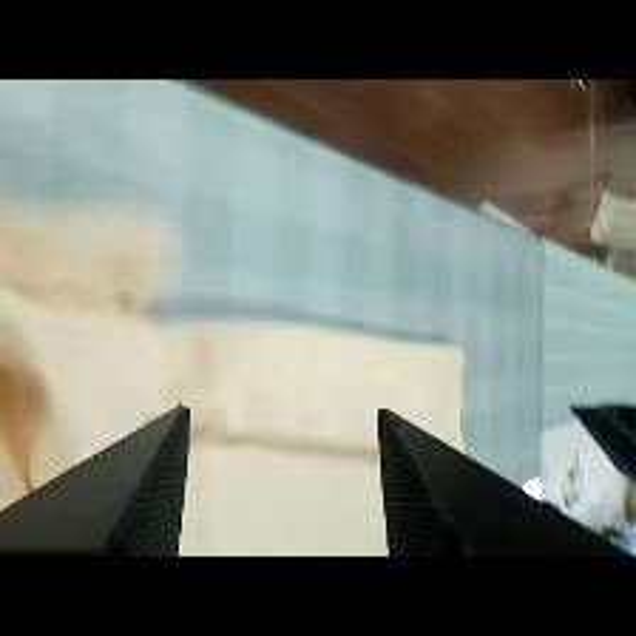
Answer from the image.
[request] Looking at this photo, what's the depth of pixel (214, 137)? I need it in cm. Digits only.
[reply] 37.3
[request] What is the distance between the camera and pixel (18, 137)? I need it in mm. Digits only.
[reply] 279
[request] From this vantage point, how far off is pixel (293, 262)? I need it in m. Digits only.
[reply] 0.428
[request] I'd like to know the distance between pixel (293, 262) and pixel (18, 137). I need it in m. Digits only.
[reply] 0.190
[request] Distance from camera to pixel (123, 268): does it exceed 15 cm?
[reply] Yes.
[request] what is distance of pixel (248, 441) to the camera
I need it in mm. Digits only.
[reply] 389
